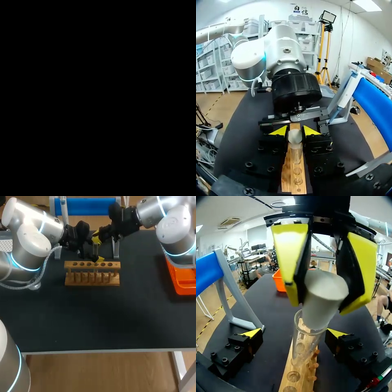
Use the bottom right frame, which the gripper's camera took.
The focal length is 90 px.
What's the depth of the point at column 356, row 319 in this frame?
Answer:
11.3 in
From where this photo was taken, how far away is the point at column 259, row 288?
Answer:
19.3 in
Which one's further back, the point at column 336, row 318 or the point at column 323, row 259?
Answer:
The point at column 323, row 259
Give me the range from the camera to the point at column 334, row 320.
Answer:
11.6 in
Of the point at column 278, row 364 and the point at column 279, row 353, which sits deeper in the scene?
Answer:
The point at column 279, row 353
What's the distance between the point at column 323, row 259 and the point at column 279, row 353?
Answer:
67.6 in
